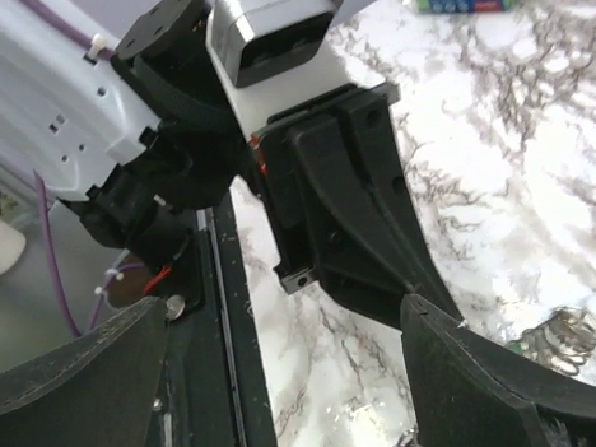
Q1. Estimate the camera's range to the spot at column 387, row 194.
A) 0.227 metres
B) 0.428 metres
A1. A

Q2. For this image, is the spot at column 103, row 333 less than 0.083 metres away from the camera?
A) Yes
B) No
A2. B

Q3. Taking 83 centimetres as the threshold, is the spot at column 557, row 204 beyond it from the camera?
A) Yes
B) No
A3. B

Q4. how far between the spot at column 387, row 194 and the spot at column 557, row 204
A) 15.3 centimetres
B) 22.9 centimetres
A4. B

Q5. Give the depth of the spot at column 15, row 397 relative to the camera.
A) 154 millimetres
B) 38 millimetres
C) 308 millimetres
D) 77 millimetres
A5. D

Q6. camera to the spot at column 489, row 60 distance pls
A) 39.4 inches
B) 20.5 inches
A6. B

